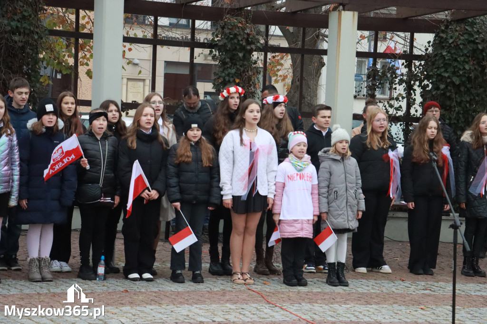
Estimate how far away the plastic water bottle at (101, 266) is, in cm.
1390.6
